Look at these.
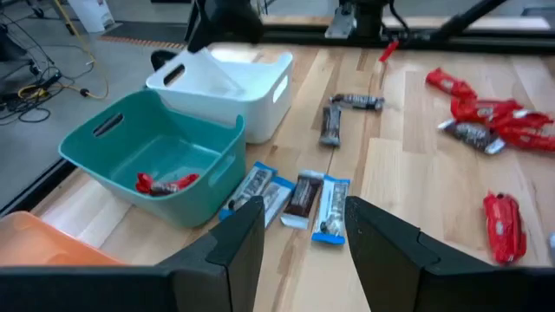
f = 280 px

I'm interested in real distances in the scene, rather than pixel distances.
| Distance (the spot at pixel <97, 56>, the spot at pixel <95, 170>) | 3197 millimetres |
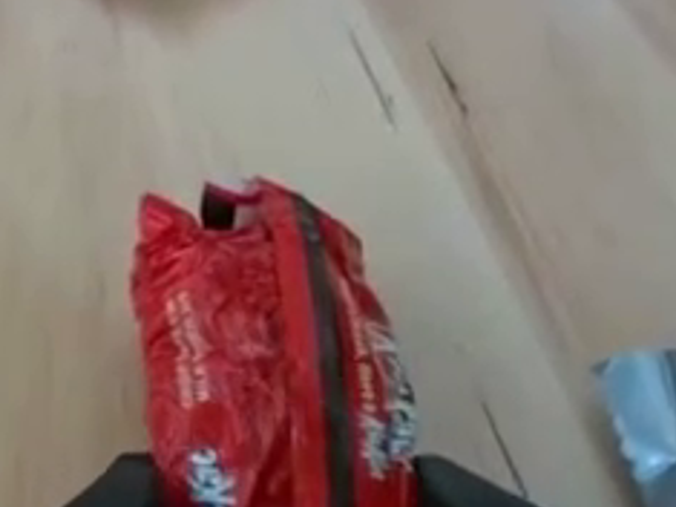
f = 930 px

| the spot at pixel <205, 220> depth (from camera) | 115 millimetres |
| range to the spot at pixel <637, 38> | 175 millimetres |
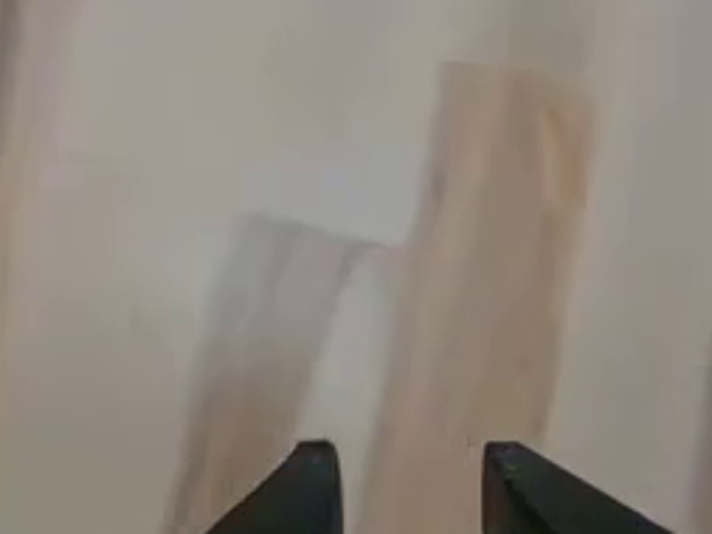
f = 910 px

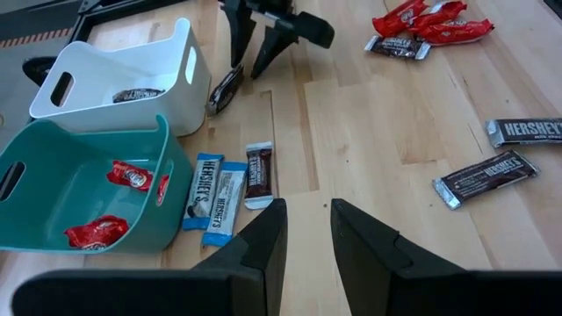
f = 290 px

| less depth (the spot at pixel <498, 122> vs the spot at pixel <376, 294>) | the spot at pixel <376, 294> |
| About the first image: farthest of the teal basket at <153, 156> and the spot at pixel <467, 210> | the teal basket at <153, 156> |
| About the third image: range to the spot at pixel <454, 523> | 218 millimetres |
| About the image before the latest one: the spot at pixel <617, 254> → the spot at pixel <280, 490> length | 165 millimetres |
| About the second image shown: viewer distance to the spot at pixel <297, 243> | 105 millimetres |
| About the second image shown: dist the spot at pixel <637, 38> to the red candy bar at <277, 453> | 117 millimetres |
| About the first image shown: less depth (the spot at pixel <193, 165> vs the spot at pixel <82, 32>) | the spot at pixel <193, 165> |
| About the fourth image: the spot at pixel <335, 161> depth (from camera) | 311 millimetres |
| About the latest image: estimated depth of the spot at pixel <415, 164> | 290 millimetres |
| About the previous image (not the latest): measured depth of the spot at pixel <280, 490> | 89 millimetres |
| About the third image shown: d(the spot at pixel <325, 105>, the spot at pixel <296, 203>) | 25 millimetres |
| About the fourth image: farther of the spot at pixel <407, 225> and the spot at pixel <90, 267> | the spot at pixel <90, 267> |
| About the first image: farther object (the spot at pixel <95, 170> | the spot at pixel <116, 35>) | the spot at pixel <116, 35> |
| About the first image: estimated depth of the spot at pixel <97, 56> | 2884 millimetres |
